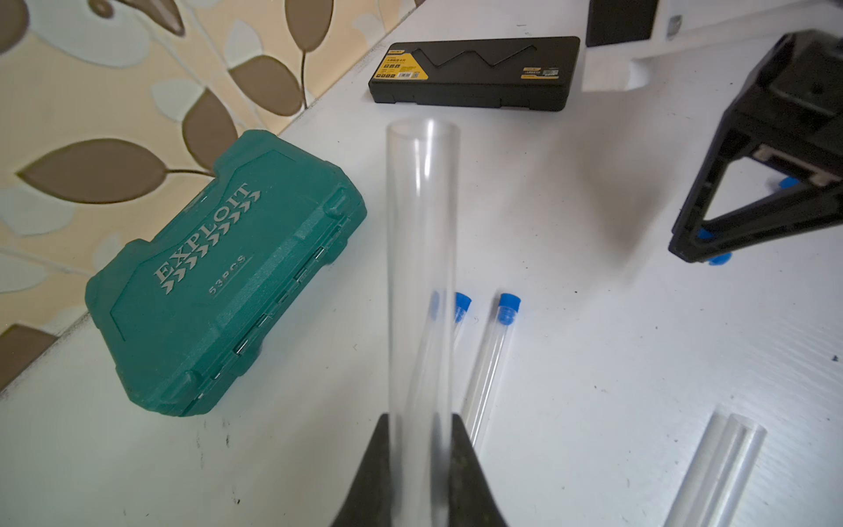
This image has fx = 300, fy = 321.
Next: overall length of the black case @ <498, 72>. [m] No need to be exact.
Looks like 0.24 m.
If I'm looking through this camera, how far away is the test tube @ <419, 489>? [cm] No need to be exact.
The camera is 7 cm from the test tube @ <419, 489>.
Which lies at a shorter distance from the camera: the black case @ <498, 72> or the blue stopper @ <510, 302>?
Going with the blue stopper.
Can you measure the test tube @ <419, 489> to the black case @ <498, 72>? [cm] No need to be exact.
Looks like 37 cm.
